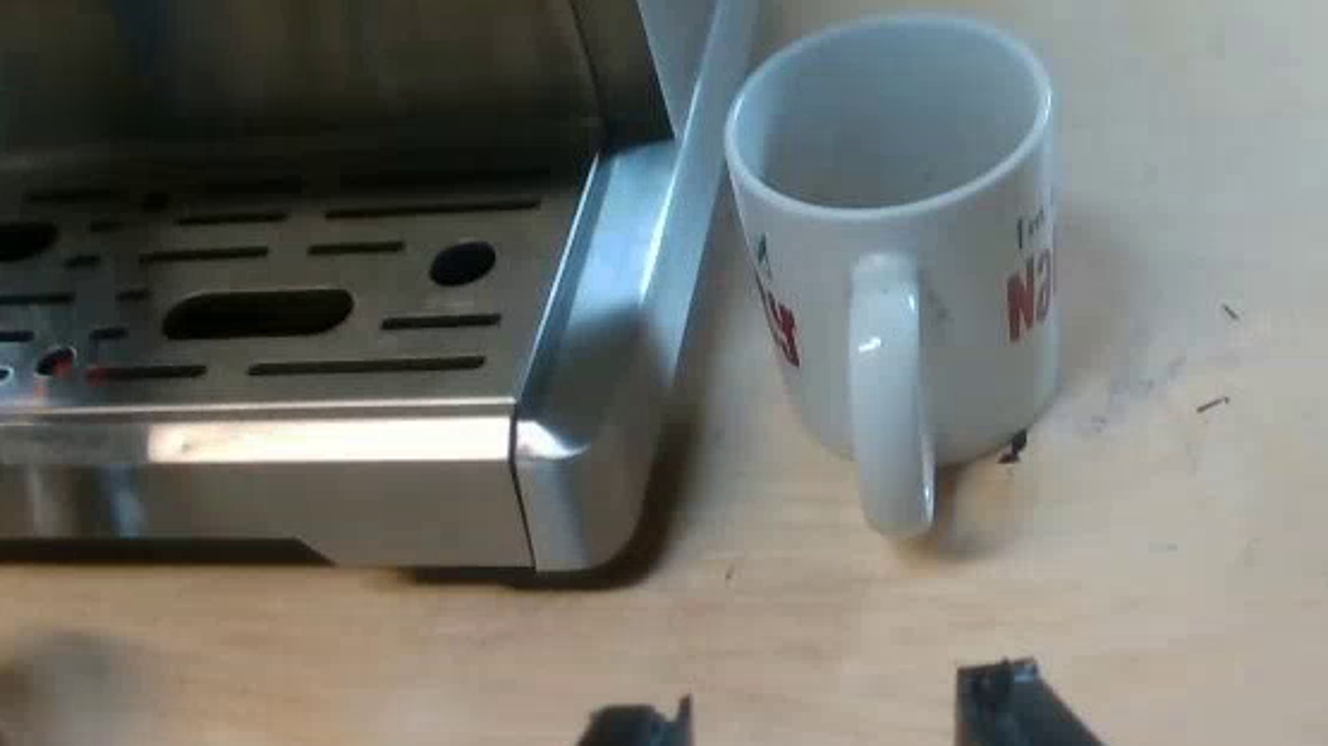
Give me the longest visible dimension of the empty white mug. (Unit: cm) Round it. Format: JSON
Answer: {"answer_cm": 14}
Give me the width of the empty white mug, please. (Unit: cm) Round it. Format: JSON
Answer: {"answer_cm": 8}
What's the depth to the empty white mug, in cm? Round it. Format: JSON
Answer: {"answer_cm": 34}
